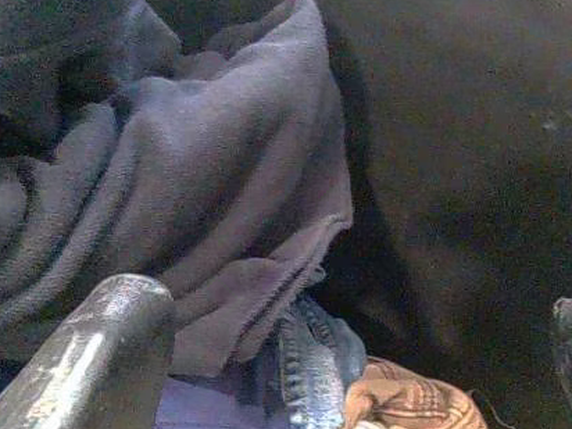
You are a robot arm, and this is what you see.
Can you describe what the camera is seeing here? Several pieces of fabric are bunched together next to a plain, dark brown surface. The pieces differ in colour and texture, and some look like clothing. Parts of the gripper show at the lower left and right edges.
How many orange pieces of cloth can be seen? Just one
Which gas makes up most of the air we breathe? Nitrogen
camera to point (0, 193) distance pls around 12.2 cm
Estimate how far the dark grey garment at (71, 174) lies from point (0, 193) in the physical scene. around 1.6 cm
Estimate how far from the lens point (432, 318) is. around 26.0 cm
between the dark grey garment at (71, 174) and point (424, 220) which is further from camera point (424, 220)
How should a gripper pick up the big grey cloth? Pinch a raised fold and lift slowly so that it doesn't drag the other fabrics along.
